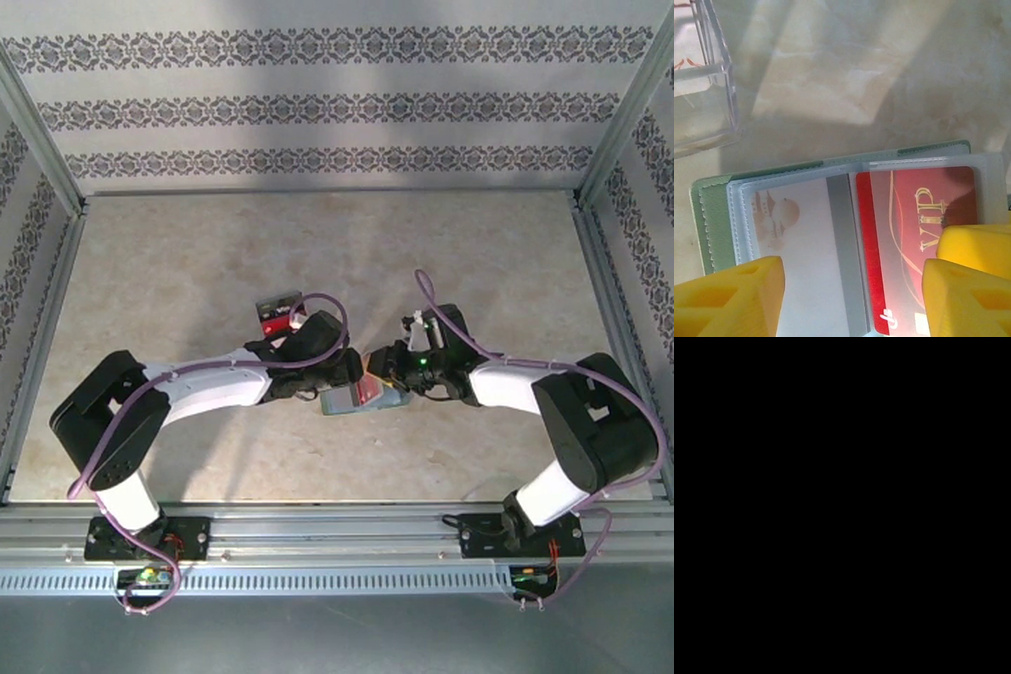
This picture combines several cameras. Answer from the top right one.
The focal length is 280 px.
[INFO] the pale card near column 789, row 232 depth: 11.9 cm
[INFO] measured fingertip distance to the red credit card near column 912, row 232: 3.5 cm
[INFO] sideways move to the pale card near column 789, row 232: left by 2.8 cm
